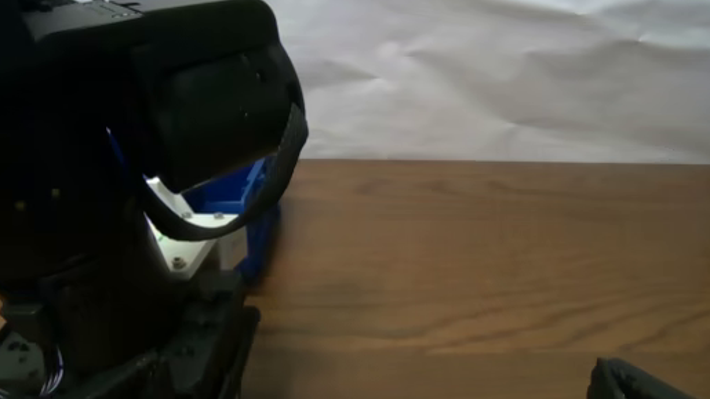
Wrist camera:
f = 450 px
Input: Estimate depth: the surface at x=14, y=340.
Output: It's roughly 203 mm from the lens.
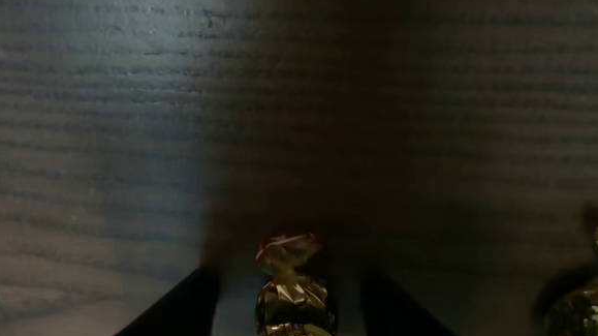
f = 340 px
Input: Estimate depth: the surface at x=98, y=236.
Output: It's roughly 89 mm from the lens.
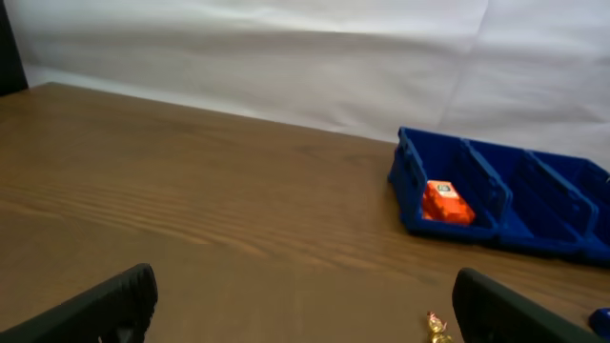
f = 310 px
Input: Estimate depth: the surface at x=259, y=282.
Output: It's roughly 293 mm from the lens.
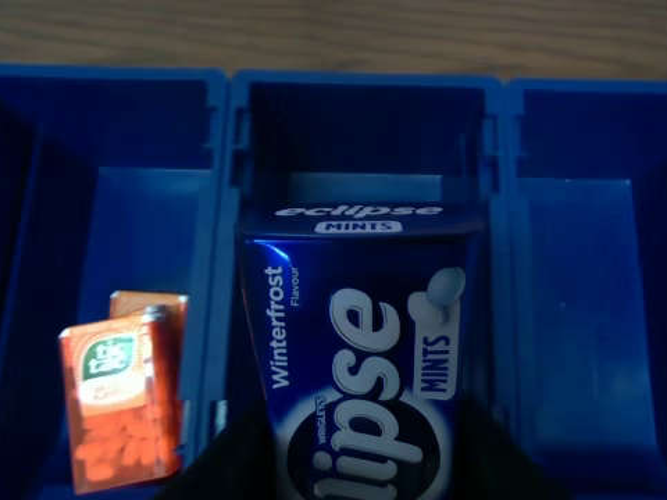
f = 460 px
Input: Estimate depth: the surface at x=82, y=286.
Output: It's roughly 230 mm from the lens.
